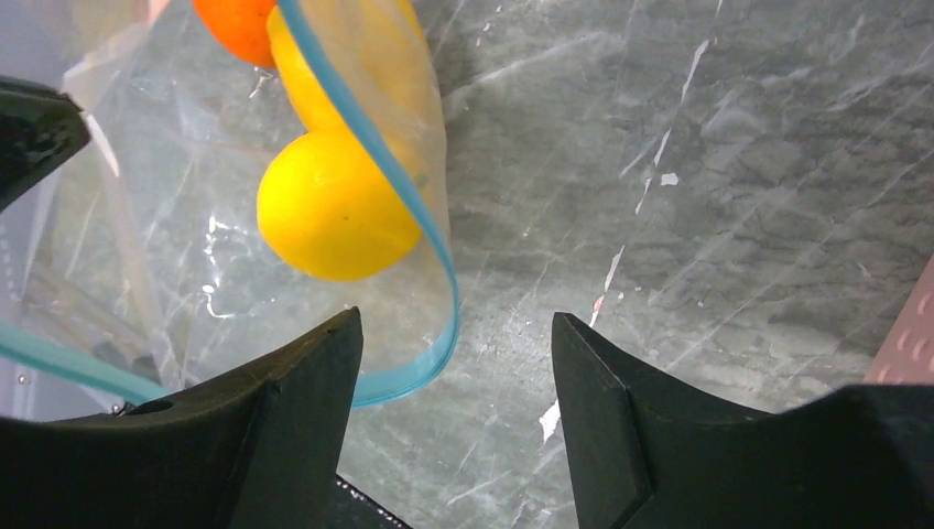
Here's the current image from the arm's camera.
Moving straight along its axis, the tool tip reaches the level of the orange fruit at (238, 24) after 17.3 centimeters.
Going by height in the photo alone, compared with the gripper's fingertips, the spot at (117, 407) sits lower.
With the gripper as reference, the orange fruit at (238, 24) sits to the left.
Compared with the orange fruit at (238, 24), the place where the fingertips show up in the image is lower.
